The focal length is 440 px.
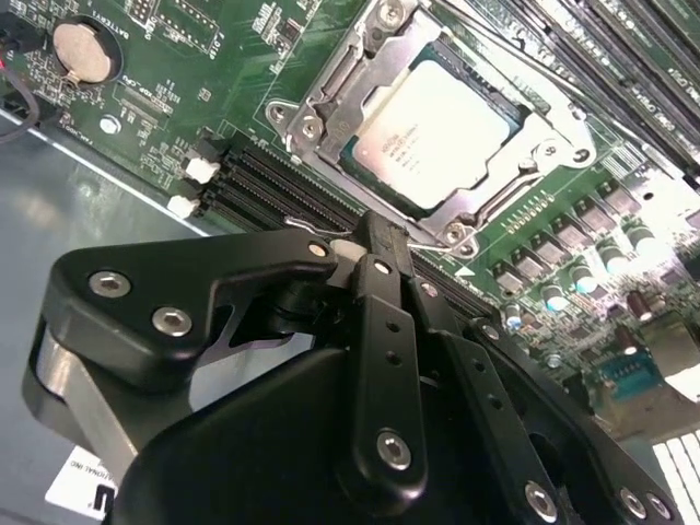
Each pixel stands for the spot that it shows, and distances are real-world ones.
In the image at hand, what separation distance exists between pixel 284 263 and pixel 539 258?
0.123 metres

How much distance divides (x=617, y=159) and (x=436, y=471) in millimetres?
135

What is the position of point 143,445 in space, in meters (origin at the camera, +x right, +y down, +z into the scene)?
(-0.030, 0.028, 0.064)

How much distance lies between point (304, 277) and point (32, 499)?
0.289 ft

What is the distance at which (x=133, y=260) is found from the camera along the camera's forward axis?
80 mm

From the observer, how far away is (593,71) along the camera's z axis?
13.5cm

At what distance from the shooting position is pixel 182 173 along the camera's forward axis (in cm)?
18.3

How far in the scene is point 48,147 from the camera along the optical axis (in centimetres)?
17.2

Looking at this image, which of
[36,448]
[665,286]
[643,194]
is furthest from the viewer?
[665,286]

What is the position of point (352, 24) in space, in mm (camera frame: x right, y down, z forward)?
(1, -74, 137)

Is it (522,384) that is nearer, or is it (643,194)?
(522,384)

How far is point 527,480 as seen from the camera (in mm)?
69

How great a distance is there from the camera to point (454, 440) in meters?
0.082

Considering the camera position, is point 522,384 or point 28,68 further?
point 28,68

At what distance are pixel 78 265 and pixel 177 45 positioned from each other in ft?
0.359

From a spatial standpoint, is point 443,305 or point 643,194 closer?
point 443,305

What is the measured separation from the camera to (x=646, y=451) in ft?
0.636

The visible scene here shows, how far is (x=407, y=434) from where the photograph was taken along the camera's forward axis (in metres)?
0.069

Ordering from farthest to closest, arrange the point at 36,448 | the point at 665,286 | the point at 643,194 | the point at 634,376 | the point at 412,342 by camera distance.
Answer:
the point at 634,376 → the point at 665,286 → the point at 643,194 → the point at 36,448 → the point at 412,342

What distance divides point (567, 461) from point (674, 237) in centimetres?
12.3

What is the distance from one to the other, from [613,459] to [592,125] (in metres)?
0.109

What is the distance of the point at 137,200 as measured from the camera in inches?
7.18

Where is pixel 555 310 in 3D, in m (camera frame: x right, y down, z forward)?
(0.091, 0.022, 0.190)
